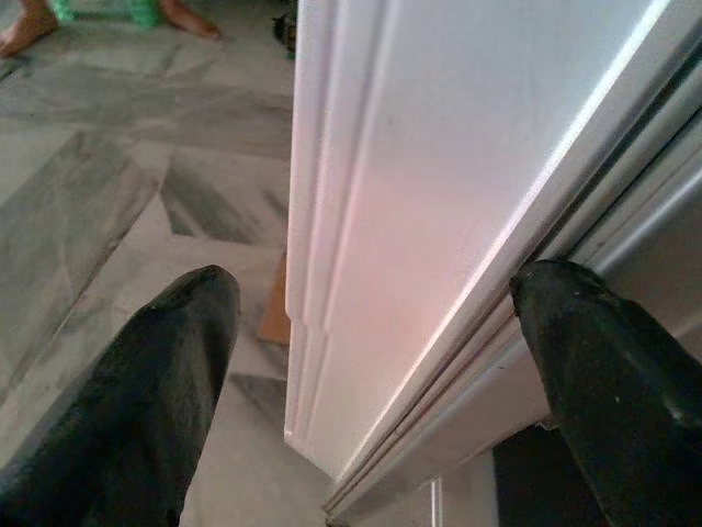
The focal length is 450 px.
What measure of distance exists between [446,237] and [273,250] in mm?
892

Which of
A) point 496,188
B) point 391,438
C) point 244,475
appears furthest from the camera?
point 244,475

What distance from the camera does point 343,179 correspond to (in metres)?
0.13

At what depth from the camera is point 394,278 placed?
0.15 m

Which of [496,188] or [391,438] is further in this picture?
[391,438]

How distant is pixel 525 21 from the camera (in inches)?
2.97

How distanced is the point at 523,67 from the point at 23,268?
43.30 inches

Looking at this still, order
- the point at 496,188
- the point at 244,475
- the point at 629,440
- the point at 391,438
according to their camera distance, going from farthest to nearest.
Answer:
the point at 244,475, the point at 391,438, the point at 496,188, the point at 629,440

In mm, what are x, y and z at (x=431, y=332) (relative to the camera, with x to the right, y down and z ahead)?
(29, 25, 154)

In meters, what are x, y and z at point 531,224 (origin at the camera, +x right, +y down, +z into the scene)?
(0.040, -0.008, 0.096)

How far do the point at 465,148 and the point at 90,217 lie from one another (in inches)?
42.55

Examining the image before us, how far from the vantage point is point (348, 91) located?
106mm

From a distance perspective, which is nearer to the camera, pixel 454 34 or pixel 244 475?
pixel 454 34

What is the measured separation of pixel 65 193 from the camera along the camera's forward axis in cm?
101.2

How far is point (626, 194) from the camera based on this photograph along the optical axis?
7.9cm

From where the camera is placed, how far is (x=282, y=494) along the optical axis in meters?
0.76

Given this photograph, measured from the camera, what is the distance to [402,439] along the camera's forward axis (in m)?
0.25

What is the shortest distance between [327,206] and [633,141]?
3.52 inches

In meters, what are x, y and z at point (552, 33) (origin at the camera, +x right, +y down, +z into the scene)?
(0.035, -0.039, 0.074)

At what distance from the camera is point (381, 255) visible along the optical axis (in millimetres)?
145

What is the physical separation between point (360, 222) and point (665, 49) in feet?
0.29

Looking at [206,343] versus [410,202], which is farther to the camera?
[410,202]

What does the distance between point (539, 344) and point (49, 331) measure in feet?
3.28
